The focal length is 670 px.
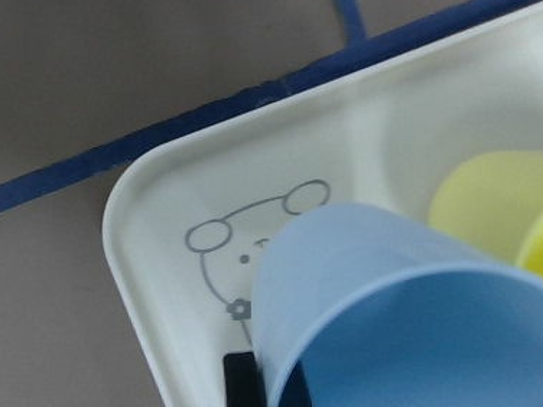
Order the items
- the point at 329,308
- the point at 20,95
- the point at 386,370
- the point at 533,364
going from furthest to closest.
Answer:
1. the point at 20,95
2. the point at 386,370
3. the point at 533,364
4. the point at 329,308

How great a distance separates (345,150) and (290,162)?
0.080 ft

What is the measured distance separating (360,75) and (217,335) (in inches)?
4.94

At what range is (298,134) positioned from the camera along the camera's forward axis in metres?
0.282

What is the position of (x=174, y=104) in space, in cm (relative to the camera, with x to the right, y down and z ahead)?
(-4.0, -4.1, 27.1)

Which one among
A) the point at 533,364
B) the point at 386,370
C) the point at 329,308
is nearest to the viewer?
the point at 329,308

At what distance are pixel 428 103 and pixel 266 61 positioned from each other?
0.072 meters

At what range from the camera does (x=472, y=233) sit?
254 mm

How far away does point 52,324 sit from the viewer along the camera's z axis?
0.274 meters

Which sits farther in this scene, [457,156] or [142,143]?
[457,156]

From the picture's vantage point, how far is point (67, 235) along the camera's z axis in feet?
0.881

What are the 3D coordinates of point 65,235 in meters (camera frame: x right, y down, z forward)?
(-0.084, 0.013, 0.268)

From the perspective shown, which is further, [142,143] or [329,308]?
[142,143]

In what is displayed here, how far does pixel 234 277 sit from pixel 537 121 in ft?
0.490

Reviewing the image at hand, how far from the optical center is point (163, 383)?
0.284 meters

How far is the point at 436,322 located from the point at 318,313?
0.239 feet

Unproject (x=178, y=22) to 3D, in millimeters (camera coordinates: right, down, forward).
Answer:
(-38, -74, 265)

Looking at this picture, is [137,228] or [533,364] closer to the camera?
[533,364]

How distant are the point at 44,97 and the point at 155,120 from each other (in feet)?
0.149

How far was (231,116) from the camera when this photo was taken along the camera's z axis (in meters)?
0.277

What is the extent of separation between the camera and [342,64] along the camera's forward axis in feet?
0.932

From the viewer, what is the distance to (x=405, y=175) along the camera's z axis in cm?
29.5

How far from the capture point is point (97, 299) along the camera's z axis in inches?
10.86
